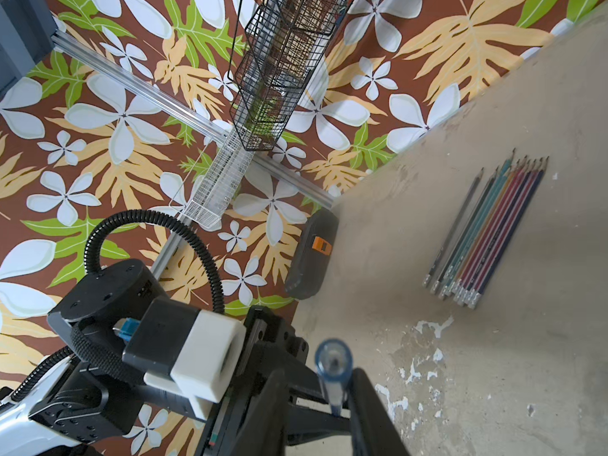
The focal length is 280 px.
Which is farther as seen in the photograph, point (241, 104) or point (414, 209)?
point (241, 104)

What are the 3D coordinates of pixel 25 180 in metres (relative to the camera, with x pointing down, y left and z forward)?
(-0.113, 0.709, 0.751)

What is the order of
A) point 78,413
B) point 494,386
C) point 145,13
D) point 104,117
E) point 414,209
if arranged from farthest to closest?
1. point 104,117
2. point 145,13
3. point 414,209
4. point 494,386
5. point 78,413

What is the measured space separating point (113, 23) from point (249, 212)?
575 millimetres

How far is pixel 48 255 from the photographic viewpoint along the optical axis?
73.3 centimetres

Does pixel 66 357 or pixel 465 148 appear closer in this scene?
pixel 66 357

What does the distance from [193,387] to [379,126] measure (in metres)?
0.68

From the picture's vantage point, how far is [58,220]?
0.76m

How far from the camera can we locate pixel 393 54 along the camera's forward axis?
0.53 m

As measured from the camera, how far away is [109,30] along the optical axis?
75.8 cm

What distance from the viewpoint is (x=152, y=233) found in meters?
0.83

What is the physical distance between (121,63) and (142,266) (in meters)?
0.90

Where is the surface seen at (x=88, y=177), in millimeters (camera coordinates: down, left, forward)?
(-130, 592, 805)

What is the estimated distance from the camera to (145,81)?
889mm

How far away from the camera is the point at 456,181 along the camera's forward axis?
0.45 meters

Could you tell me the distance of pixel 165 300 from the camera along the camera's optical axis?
0.490ft

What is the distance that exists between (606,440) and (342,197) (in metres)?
0.78
